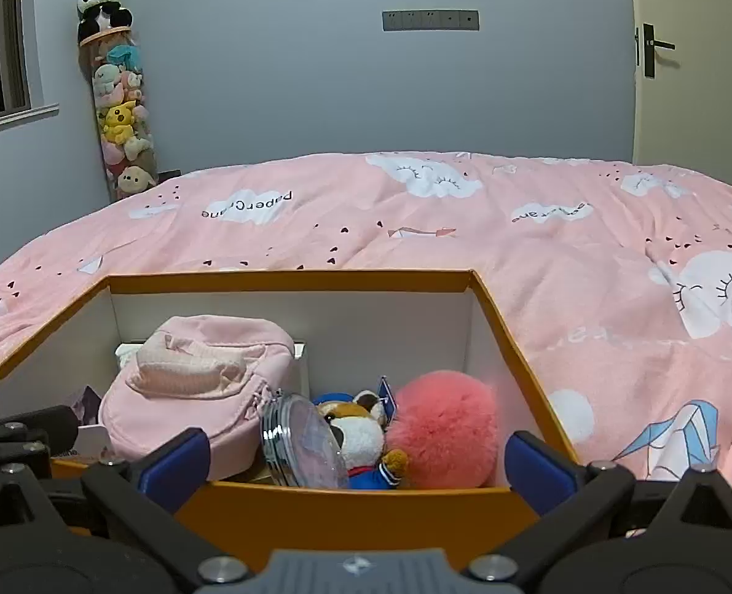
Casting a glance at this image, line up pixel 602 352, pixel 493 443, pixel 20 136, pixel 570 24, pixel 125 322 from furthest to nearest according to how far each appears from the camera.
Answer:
pixel 570 24
pixel 20 136
pixel 125 322
pixel 602 352
pixel 493 443

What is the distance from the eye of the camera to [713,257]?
440mm

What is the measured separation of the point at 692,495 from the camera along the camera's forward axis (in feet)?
0.223

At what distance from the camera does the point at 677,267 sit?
47.5 cm

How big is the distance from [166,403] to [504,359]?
18.2 cm

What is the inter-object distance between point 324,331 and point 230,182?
617 millimetres

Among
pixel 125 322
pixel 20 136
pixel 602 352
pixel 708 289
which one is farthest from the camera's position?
pixel 20 136

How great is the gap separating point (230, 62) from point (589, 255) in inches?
79.63

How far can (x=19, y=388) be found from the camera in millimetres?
216

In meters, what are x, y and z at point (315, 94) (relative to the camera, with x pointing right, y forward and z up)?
(-0.229, 1.977, 0.943)

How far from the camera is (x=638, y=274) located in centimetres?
41.3

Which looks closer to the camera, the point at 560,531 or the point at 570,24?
the point at 560,531

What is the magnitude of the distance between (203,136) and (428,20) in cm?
121.5

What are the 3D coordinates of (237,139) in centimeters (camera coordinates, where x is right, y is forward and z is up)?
(-62.3, 209.7, 77.5)

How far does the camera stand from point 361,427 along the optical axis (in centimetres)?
25.5

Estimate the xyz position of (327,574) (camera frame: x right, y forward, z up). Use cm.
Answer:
(-0.5, 5.2, -3.6)

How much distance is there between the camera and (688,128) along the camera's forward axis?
1.738 metres

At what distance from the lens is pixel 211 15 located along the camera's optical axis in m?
1.810

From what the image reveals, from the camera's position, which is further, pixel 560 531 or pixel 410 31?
pixel 410 31

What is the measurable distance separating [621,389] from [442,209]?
1.770 ft

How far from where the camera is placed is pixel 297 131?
206.1cm

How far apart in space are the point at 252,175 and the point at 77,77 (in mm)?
1684

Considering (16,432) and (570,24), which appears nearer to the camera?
(16,432)
